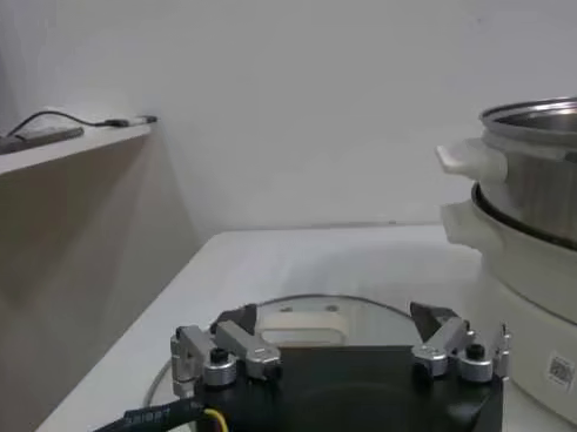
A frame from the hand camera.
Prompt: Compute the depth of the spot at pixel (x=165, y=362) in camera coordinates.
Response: About 41.3 centimeters

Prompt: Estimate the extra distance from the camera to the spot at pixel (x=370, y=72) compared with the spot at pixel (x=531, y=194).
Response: About 34.6 centimeters

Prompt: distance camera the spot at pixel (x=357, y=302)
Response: About 46.5 centimeters

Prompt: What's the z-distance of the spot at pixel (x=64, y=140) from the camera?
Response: About 53.3 centimeters

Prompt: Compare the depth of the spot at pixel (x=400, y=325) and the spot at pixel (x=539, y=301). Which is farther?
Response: The spot at pixel (x=400, y=325)

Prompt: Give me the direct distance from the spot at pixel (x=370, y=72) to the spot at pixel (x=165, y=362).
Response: About 49.7 centimeters

